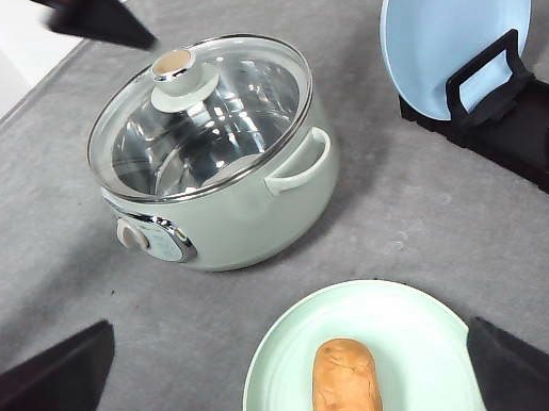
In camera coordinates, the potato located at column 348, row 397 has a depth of 0.352 meters.
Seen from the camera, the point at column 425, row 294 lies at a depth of 0.409 meters.
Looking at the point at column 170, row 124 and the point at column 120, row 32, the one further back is the point at column 170, row 124.
